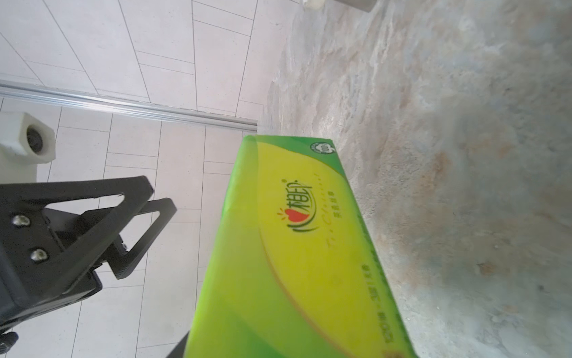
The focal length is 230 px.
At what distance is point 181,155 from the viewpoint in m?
0.755

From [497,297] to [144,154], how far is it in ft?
2.724

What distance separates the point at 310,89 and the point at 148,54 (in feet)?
1.485

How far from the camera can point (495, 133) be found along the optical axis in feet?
0.401

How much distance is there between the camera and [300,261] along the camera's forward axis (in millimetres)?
78

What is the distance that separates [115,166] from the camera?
68.9 centimetres

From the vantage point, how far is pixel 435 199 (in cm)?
15.3

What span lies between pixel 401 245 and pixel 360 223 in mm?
108

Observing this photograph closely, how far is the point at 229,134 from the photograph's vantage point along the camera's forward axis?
83.1 centimetres

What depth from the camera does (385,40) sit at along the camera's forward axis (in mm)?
210

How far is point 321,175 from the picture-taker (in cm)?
11.7

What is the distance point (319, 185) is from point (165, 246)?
0.682m

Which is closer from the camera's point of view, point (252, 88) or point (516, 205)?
point (516, 205)

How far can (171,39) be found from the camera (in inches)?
21.40

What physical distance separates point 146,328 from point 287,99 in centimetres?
64.1

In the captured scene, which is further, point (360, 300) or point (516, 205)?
point (516, 205)

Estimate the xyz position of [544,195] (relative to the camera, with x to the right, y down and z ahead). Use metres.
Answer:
(0.119, 0.007, 0.101)

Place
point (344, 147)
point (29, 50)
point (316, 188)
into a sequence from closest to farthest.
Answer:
point (316, 188) → point (344, 147) → point (29, 50)

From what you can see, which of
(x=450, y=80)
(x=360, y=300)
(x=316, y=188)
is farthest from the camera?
(x=450, y=80)

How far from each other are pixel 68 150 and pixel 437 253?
2.940 ft

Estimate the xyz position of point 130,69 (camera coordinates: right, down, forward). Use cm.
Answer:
(-40.5, -26.6, 61.5)

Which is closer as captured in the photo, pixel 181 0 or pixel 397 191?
pixel 397 191

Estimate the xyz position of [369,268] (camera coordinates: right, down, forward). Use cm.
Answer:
(2.9, 2.9, 7.8)
